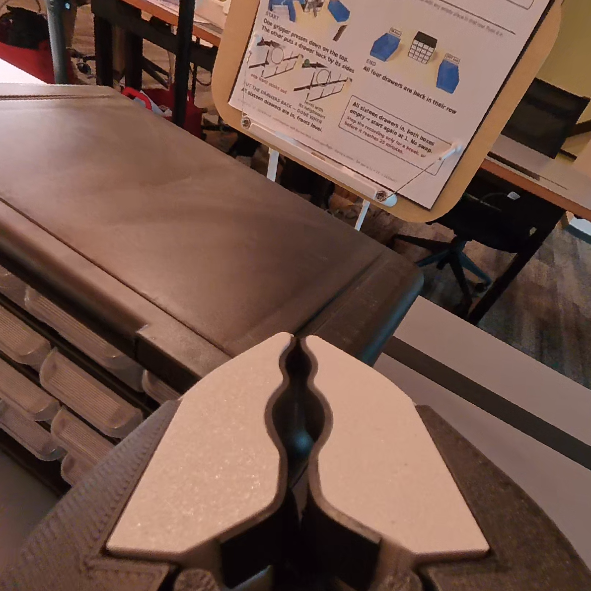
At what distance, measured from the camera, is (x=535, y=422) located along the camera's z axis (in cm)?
50.2

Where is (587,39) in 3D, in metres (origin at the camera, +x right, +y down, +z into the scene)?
(3.557, -2.971, 5.497)

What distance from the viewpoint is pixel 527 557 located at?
0.056m

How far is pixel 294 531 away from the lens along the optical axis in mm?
279

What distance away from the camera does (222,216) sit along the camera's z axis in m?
0.204

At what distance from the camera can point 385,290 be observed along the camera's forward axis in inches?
7.87

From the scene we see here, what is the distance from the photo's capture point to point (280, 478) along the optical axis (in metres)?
0.071

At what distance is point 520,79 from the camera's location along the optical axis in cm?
43.9

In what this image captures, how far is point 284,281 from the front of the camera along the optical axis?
177 mm

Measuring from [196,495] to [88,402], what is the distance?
0.139 m

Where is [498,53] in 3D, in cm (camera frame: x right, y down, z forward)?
(20.0, -22.6, 44.0)
